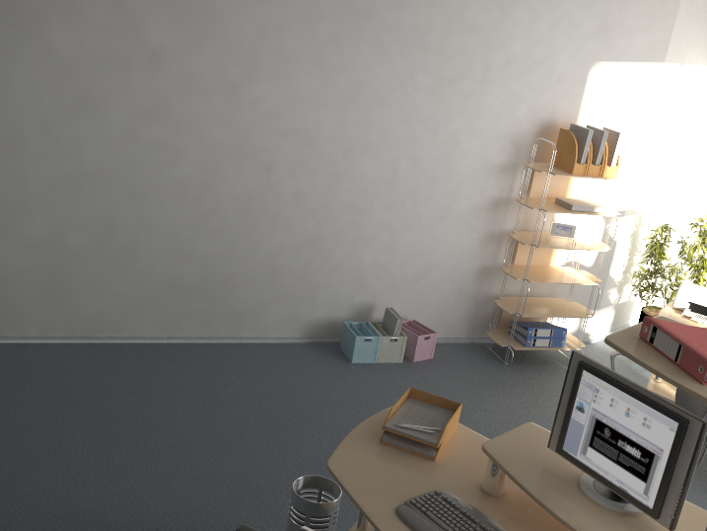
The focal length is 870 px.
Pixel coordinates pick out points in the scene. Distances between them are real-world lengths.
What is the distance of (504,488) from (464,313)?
329 centimetres

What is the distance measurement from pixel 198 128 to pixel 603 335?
365 centimetres

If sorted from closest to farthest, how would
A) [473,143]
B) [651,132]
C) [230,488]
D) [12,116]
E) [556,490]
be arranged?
[556,490] → [230,488] → [12,116] → [473,143] → [651,132]

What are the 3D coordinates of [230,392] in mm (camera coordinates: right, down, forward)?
(-726, 746, 5114)

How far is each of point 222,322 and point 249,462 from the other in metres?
1.49

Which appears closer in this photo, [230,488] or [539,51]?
[230,488]

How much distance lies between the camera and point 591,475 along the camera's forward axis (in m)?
2.94

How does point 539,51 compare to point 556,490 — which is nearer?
point 556,490

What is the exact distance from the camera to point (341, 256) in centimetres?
587

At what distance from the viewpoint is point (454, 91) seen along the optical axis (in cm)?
574

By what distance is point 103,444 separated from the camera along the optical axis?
4364 millimetres

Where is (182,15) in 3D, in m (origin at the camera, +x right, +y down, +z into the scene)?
(-0.98, -1.43, 4.98)

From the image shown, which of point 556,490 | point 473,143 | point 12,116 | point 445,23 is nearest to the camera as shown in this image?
point 556,490

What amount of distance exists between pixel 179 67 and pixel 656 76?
11.0 feet

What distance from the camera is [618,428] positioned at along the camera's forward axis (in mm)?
2839

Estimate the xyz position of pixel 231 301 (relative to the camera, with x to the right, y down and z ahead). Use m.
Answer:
(-0.80, 0.24, 5.71)

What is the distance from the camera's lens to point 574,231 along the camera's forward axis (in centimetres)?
608

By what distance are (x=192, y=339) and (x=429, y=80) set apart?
2269mm

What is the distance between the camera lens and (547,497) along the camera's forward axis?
2.87 metres

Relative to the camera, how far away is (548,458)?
3.12m

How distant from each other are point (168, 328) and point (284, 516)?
196cm

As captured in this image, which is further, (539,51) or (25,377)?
(539,51)

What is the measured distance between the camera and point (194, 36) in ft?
16.6
